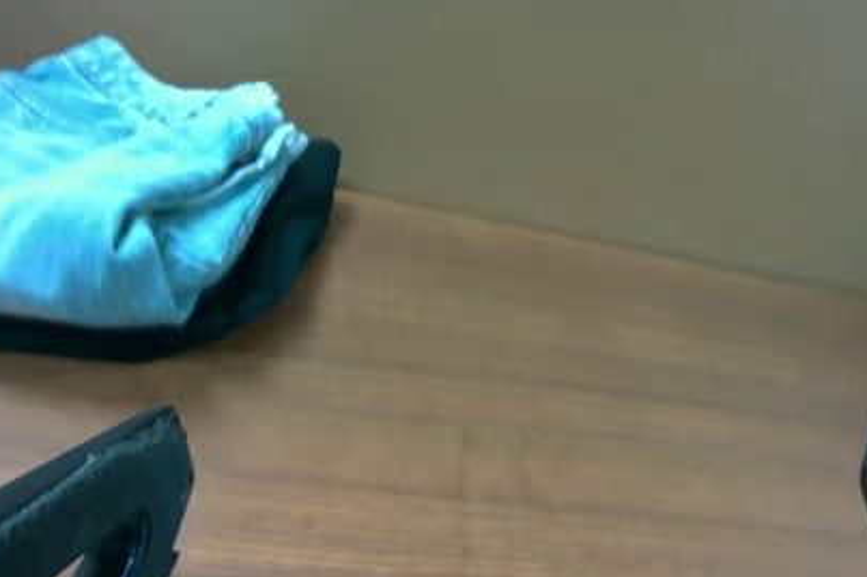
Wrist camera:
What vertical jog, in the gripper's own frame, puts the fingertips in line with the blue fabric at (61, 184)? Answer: 6.9cm down
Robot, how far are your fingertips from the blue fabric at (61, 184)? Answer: approximately 32.8cm
